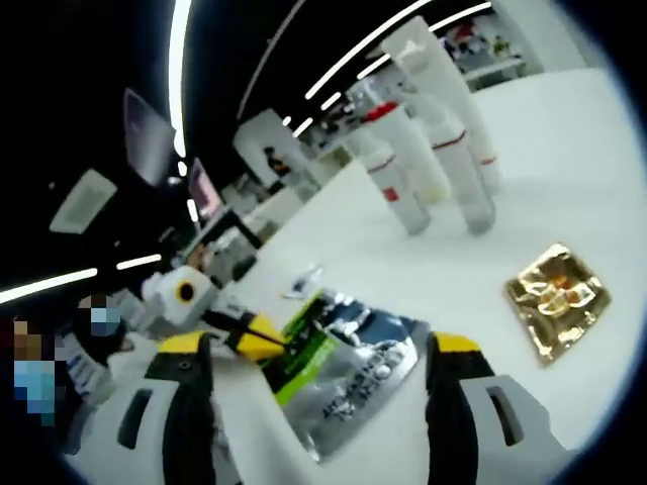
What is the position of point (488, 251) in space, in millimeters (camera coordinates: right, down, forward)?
(131, 7, 129)

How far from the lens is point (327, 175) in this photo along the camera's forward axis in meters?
3.575

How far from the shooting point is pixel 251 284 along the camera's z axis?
45.6cm

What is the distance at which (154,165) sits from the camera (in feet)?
2.452

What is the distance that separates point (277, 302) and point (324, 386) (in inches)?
7.33

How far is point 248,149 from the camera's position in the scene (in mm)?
4398

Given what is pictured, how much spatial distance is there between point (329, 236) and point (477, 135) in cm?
27.8

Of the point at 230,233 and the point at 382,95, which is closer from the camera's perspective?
the point at 382,95

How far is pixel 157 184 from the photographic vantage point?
88.8cm

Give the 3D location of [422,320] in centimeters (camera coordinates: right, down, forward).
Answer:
(7.2, 5.5, 13.1)

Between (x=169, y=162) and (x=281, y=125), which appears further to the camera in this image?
(x=281, y=125)

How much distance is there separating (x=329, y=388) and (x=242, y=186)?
5.269 meters

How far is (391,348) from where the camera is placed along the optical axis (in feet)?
0.412

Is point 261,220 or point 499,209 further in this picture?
point 261,220

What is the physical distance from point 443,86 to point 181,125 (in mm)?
3416

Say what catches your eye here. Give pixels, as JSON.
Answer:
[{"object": "crinkled gold foil packet", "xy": [558, 299]}]

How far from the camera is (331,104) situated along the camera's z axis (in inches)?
175.81

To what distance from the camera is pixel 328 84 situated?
420.6cm
